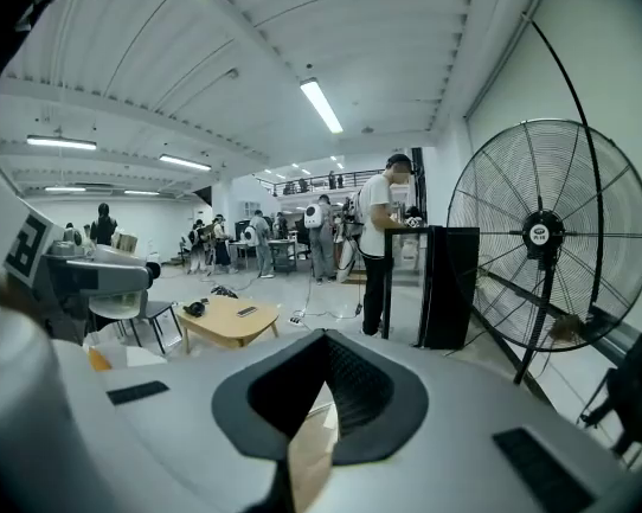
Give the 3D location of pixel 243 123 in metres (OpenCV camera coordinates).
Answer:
(-1.336, -2.223, 2.449)

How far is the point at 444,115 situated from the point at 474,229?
2183 millimetres

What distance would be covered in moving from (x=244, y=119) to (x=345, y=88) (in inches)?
65.06

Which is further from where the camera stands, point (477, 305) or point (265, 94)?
point (265, 94)

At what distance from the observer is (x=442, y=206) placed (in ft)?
9.22

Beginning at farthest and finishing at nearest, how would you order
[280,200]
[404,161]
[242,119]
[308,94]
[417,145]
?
[280,200] > [417,145] > [242,119] > [308,94] > [404,161]

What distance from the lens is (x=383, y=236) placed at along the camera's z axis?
1318mm

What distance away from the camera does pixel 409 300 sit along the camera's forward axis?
129.7 cm

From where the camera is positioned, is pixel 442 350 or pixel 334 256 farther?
pixel 334 256

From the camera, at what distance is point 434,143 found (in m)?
2.75

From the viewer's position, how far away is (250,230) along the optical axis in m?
3.58

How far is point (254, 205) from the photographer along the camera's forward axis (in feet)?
15.99

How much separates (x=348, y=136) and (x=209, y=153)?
3112 millimetres

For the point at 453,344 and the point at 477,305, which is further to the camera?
the point at 477,305

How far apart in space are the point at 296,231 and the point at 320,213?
181.3 centimetres

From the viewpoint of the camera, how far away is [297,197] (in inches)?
182.97

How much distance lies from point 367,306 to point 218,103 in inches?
124.95

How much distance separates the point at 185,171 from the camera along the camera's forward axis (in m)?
3.83

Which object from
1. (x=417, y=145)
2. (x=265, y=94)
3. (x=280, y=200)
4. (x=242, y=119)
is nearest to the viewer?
(x=265, y=94)

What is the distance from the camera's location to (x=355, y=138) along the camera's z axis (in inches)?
126.19

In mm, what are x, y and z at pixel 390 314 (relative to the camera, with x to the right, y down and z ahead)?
(522, 445, 1280)

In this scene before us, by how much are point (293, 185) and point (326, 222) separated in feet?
7.27

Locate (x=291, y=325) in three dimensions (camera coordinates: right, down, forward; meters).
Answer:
(-0.331, 0.784, 1.973)
